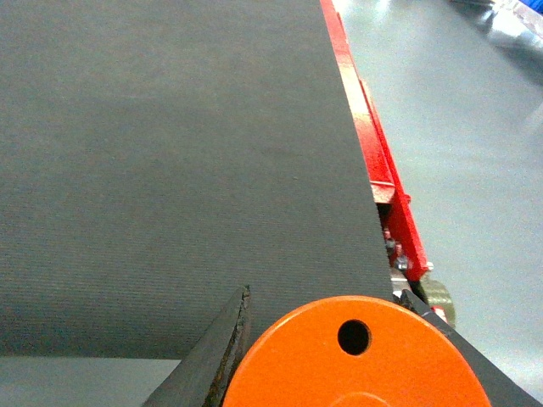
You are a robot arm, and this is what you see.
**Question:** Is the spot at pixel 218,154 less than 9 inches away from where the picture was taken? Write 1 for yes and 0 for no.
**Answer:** 0

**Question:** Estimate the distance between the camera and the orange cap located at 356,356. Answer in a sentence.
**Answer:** It's about 2.5 inches away.

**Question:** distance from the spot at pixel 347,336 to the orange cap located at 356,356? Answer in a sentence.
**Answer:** My estimate is 0.2 inches.

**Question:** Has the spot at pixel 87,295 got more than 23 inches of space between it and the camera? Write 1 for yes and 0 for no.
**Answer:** 0

